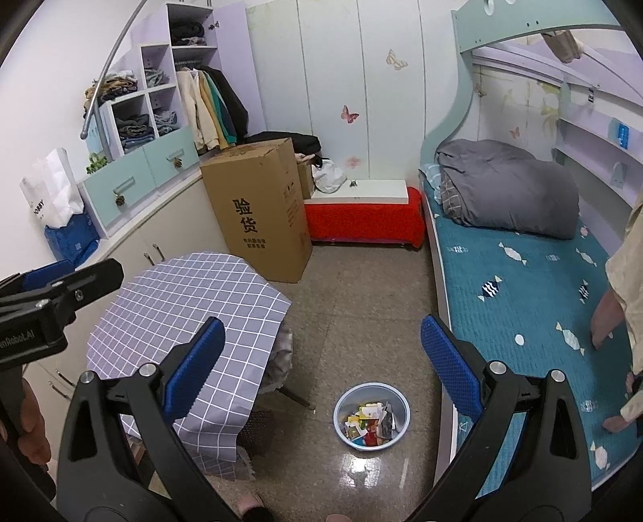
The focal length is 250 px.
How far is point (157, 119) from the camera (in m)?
1.010
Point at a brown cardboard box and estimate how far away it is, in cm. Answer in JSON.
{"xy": [304, 169], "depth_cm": 154.2}
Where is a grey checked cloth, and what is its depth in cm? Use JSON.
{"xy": [157, 312], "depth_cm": 52.1}
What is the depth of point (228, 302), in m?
0.530
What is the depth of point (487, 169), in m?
1.049
